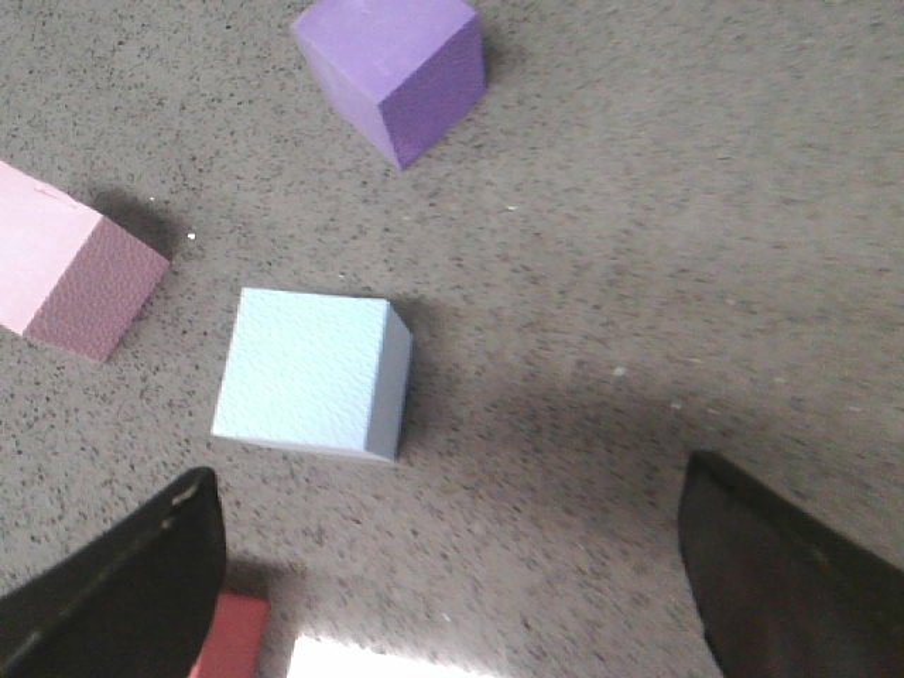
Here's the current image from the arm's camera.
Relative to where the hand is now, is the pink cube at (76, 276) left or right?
The answer is left.

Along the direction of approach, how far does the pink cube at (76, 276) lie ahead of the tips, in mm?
Close to 185 millimetres.

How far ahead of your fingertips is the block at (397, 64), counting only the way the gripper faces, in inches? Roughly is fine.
Still 9 inches.

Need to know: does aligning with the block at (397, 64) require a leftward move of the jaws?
Yes

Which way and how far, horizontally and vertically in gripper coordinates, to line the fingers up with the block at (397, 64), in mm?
Move the gripper 26 millimetres left and 70 millimetres up.

